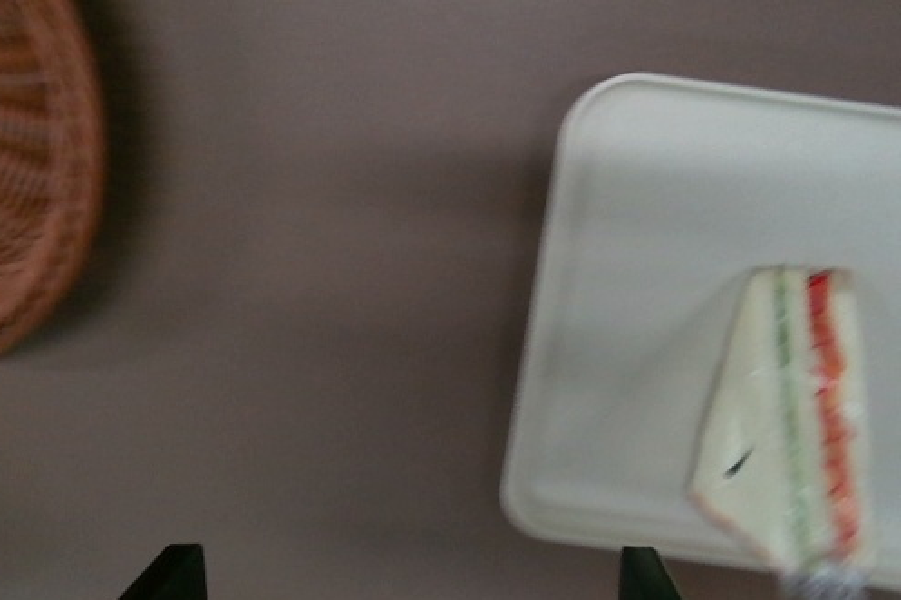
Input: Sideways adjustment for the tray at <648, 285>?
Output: Right 10.6 centimetres
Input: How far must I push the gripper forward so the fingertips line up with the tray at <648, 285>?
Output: 21.2 centimetres
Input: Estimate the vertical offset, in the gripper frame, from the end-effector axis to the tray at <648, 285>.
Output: Up 4.0 centimetres
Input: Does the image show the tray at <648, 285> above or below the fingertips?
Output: Above
